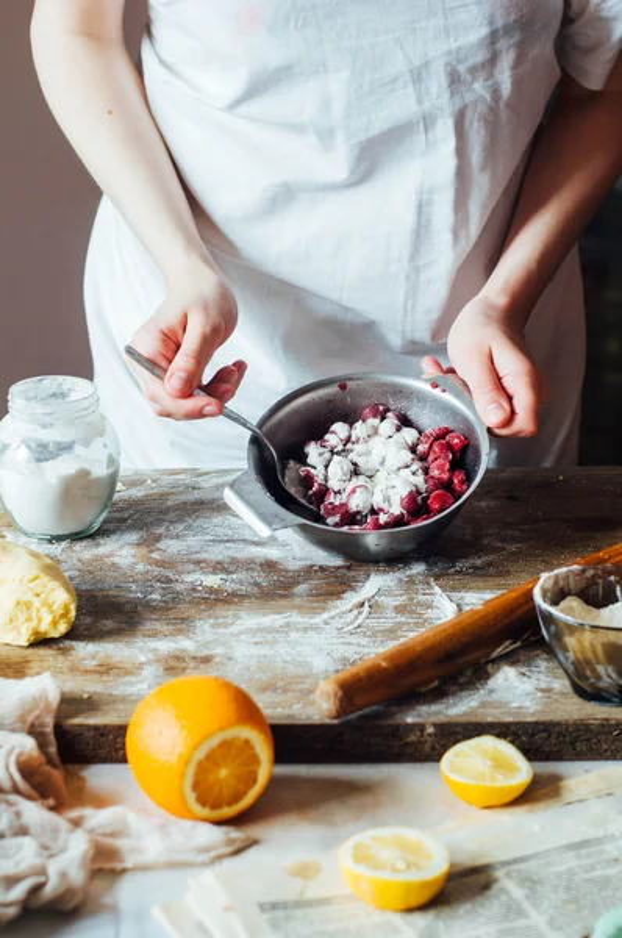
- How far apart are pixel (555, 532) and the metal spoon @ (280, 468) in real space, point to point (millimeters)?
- 193 millimeters
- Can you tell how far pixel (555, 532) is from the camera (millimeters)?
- 1180 millimeters
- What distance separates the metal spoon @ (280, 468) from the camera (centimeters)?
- 114.7 centimeters
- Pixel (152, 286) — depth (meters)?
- 1.333 meters
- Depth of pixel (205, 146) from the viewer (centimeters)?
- 125.7 centimeters
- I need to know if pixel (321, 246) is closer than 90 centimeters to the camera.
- No
